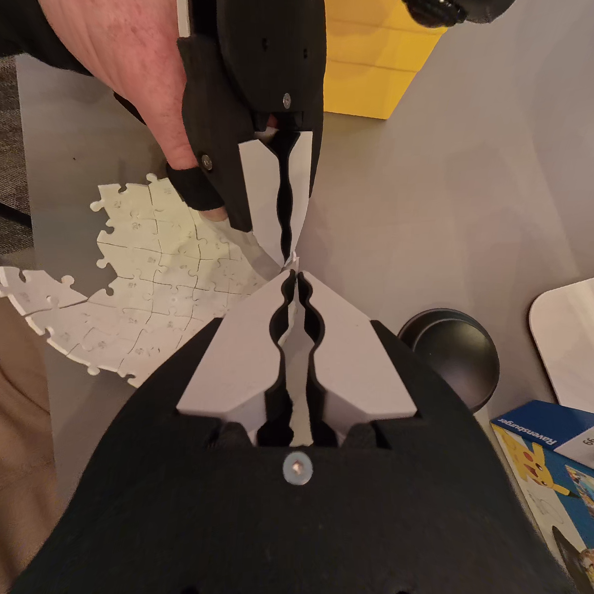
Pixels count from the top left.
camera range to pixel [113, 13] = 8.8 cm.
closer: pixel [231, 511] or pixel [583, 562] = Pixel [231, 511].
line length pixel [67, 407] to pixel [583, 562] = 38.4 cm.
pixel [10, 503] distance from viewpoint = 18.8 cm.
estimated 3D distance, pixel [161, 431] to pixel [231, 511] = 2.6 cm.
depth at pixel [67, 407] = 19.3 cm.
pixel [227, 174] range from camera = 10.8 cm.
